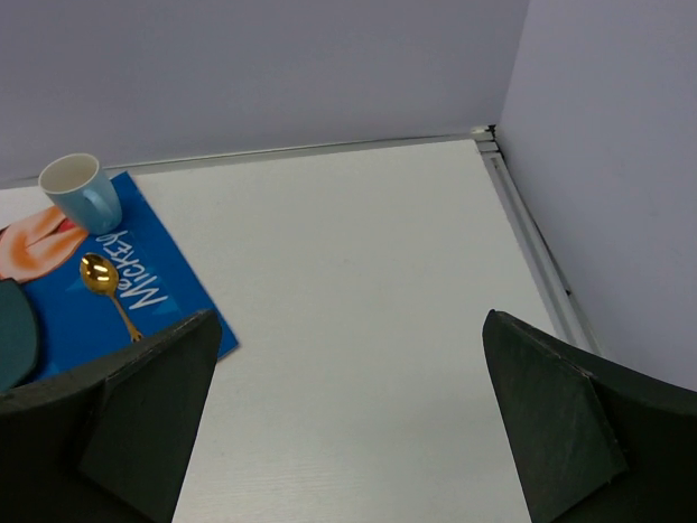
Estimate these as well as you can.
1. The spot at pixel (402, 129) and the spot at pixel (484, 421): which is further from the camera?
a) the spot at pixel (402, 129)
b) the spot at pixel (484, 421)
a
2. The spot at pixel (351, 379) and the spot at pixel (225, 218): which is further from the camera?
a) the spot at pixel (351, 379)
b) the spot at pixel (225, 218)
b
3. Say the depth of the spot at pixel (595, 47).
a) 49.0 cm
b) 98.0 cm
a
